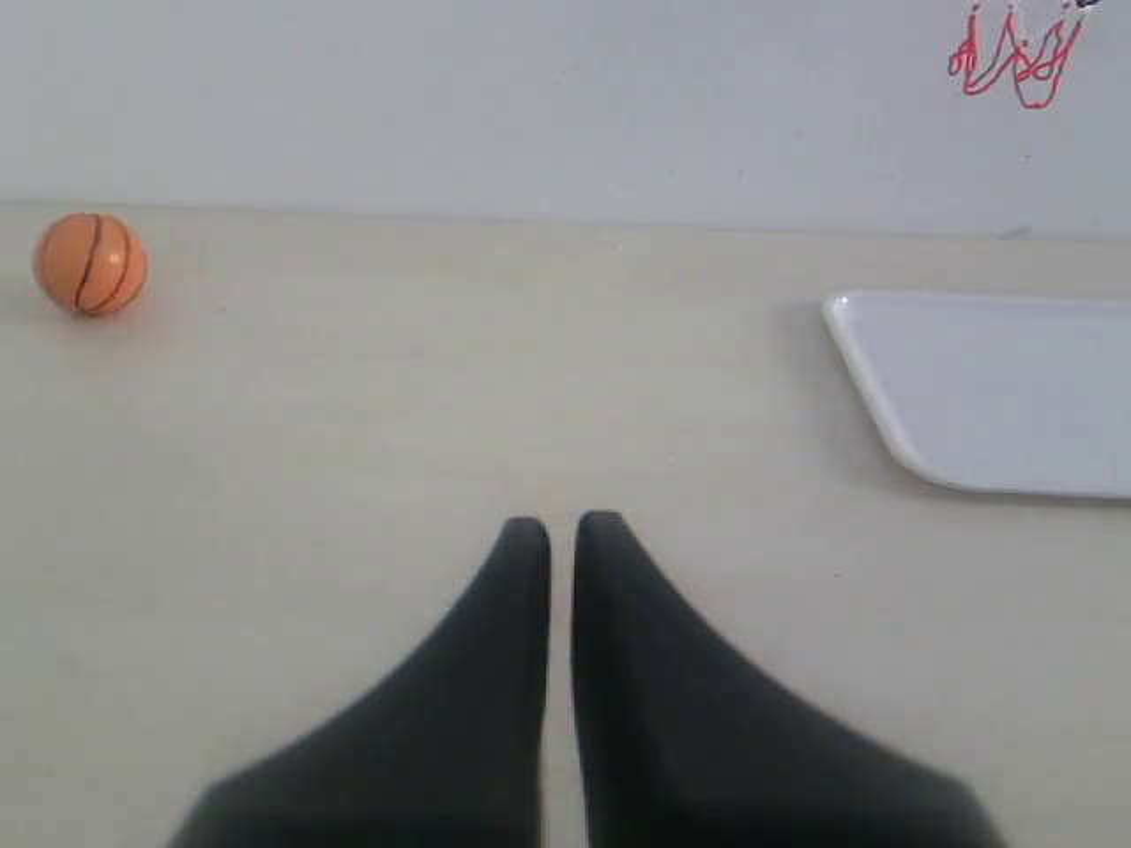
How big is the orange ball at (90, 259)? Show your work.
Actual size ≈ 5.8 cm
Edges: (90, 214), (90, 315)
Size in the image = 315 - 214 = 101 px
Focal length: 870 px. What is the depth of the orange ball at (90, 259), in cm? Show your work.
Distance = focal length × actual size / size in the image = 870 × 5.8 / 101 = 50.0 cm
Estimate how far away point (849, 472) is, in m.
0.436
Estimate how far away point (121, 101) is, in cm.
63.7
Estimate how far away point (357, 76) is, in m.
0.625
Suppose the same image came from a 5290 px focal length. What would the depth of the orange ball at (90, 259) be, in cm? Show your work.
Distance = focal length × actual size / size in the image = 5290 × 5.8 / 101 = 303.8 cm
